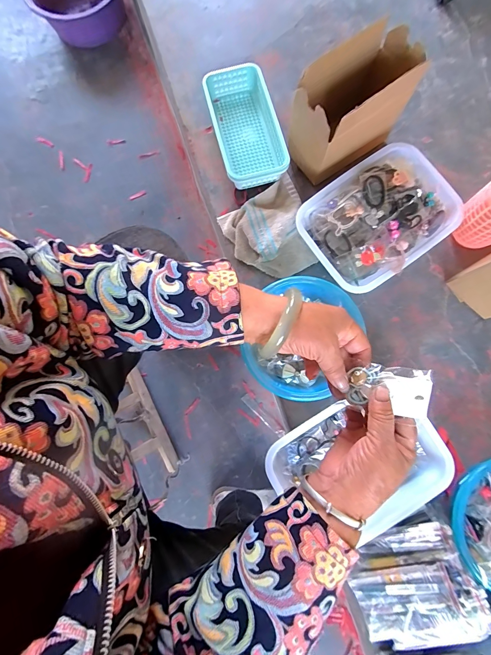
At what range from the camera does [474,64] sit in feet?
2.278

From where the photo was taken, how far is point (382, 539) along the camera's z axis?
0.518 meters

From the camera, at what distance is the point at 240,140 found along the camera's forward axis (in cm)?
67.1

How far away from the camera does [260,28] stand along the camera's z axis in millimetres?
719

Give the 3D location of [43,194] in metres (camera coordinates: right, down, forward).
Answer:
(-0.592, -0.392, 0.883)

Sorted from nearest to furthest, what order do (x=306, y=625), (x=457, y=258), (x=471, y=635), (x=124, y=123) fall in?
1. (x=306, y=625)
2. (x=471, y=635)
3. (x=457, y=258)
4. (x=124, y=123)

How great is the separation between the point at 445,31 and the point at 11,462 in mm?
1111

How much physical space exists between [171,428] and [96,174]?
2.469 ft

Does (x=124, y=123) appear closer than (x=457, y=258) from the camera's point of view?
No

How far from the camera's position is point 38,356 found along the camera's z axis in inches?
8.89

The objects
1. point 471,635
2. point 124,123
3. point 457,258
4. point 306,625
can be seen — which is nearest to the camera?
point 306,625

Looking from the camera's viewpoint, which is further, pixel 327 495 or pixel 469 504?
pixel 469 504

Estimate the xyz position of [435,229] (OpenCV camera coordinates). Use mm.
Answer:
(368, -190, 581)

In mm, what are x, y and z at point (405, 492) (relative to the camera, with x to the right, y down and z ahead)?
(284, 292, 533)

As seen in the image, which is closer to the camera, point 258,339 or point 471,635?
point 258,339

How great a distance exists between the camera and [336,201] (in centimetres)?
56.9

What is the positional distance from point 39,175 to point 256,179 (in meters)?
0.691

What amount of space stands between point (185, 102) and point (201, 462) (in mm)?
872

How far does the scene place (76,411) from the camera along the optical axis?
242 mm

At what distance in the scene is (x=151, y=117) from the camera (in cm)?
88.7

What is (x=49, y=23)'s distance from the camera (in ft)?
2.929

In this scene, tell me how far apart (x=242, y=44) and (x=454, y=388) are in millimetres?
910

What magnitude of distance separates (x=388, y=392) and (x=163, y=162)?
889 mm
